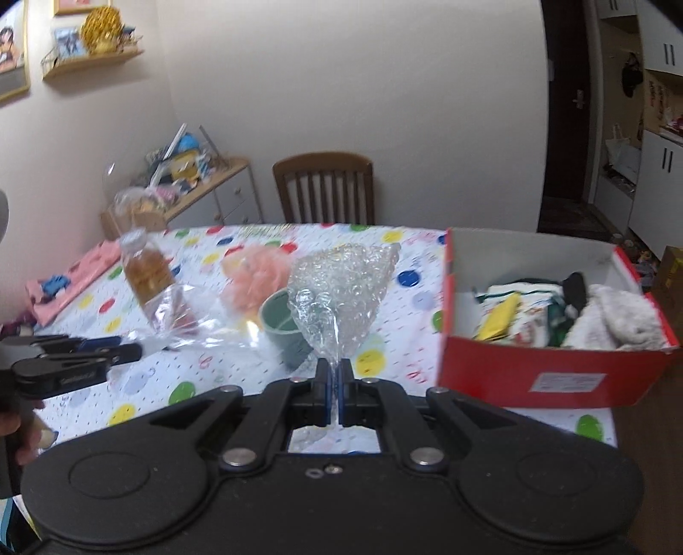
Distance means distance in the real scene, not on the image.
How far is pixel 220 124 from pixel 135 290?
1.176 metres

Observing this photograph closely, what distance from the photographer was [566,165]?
86.53 inches

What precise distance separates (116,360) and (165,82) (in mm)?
1505

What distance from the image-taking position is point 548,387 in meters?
0.258

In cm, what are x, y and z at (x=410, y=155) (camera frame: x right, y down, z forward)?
(30.2, -54.6, 117.5)

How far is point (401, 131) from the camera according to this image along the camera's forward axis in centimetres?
112.1

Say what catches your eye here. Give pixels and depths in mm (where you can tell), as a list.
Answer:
- red shoebox (555, 363): 234 mm
- fluffy grey cloth (615, 316)
- pink mesh sponge (256, 273)

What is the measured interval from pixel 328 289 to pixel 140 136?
4.568ft

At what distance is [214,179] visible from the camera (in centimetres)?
118.0

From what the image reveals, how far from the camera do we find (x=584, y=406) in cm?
26.2

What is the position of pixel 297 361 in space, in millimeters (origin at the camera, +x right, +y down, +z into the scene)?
(-46, 84, 374)

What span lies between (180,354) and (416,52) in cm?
121.7

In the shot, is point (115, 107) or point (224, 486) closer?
point (224, 486)

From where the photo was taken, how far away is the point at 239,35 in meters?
0.969

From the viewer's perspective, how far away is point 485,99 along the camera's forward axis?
949 mm

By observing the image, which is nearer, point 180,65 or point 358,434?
point 358,434

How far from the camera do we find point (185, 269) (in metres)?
0.650
